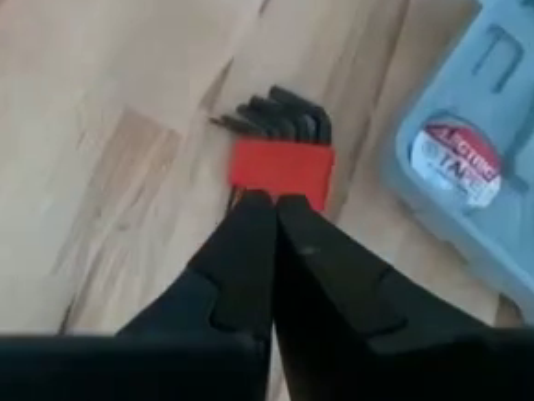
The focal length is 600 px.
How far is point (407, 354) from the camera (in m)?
0.05
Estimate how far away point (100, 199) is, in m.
0.19
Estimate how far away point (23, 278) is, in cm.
17.9
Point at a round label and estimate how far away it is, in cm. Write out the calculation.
Pixel: (452, 157)
Opposite edges: (419, 135), (500, 186)
Size in the image = √((500 − 419)² + (186 − 135)²) = 96 px
Physical size ≈ 3.5 cm
Distance from the camera = focal length × physical size ÷ size in the image = 600 × 3.5 ÷ 96 = 21.9 cm
